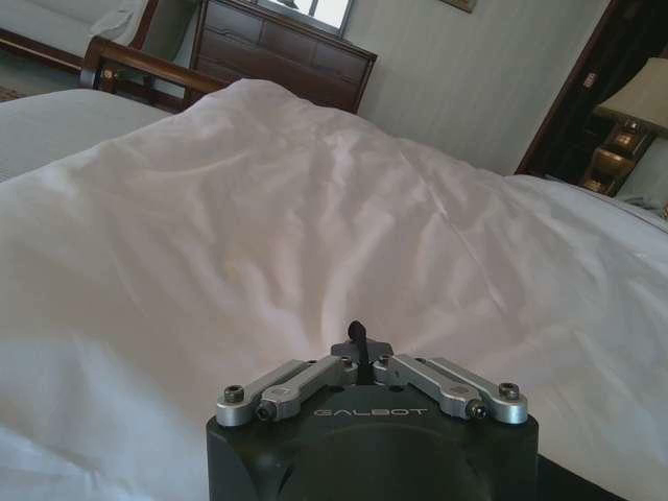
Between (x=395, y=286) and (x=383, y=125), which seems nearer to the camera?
(x=395, y=286)

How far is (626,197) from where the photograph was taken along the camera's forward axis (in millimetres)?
2102

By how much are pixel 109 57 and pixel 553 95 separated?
130.29 inches

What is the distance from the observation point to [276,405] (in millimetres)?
130

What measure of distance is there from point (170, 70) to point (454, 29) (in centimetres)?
251.3

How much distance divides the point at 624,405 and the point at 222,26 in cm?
291.2

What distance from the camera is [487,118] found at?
3419 millimetres

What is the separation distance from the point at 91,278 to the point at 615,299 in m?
0.699

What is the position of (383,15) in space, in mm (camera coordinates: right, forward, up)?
(354, 3041, 1794)

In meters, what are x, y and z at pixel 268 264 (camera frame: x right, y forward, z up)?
(-0.059, 0.365, -0.007)

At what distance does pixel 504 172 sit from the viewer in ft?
11.921

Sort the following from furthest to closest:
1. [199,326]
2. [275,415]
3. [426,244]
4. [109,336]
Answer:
[426,244] → [199,326] → [109,336] → [275,415]

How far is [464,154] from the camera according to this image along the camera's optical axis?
3.545 metres

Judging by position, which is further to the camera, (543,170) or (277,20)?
(543,170)

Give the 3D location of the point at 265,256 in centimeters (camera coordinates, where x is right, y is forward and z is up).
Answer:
(-6.4, 37.6, 0.0)

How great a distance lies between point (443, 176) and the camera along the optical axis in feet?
3.394

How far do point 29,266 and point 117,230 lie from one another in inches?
2.93

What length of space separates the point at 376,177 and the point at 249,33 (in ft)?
7.693

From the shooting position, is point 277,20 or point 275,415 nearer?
point 275,415

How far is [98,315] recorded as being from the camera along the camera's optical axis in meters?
0.215

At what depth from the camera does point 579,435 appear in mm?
302

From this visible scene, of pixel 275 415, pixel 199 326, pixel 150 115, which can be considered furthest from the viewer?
pixel 150 115

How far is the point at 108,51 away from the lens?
1331 millimetres
